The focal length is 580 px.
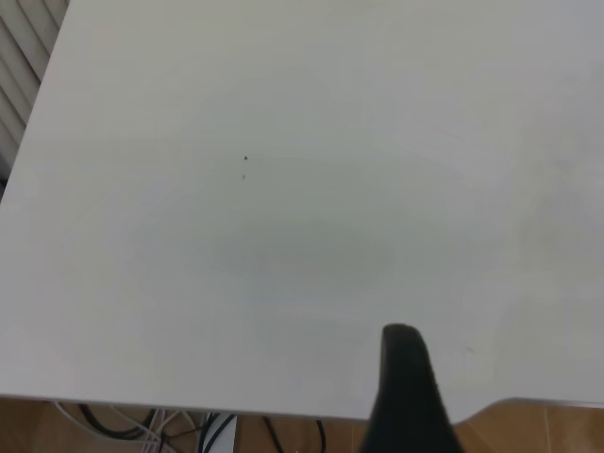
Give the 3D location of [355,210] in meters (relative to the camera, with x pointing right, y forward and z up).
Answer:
(0.044, 0.541, 0.021)

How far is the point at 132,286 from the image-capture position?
51.4 centimetres

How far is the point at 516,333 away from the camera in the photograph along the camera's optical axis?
48.8 cm

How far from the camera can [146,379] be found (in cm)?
47.9

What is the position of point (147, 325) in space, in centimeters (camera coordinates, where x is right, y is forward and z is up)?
(-13.8, 49.9, -7.9)

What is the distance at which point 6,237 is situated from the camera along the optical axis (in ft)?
1.768

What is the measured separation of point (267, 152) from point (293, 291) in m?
0.148

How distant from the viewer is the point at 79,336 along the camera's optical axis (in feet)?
1.627

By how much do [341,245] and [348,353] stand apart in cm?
9.9

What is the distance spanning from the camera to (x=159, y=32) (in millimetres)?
643

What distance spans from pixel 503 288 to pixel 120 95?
42.4 centimetres

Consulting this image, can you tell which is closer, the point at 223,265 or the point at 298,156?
the point at 223,265

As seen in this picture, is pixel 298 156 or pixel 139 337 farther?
pixel 298 156

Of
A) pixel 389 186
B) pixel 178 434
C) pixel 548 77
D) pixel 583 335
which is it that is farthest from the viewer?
pixel 178 434

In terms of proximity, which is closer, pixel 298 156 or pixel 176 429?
pixel 298 156

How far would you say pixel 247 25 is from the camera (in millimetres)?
644

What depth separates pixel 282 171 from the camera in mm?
562

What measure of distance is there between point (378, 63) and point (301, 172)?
156 mm

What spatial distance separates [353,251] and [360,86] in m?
0.189

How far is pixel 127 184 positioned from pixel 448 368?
340mm

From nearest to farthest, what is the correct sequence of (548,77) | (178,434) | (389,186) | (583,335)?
(583,335) → (389,186) → (548,77) → (178,434)

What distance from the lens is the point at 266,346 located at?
1.602 feet

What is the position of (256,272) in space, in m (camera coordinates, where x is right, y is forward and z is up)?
(-0.047, 0.518, -0.035)
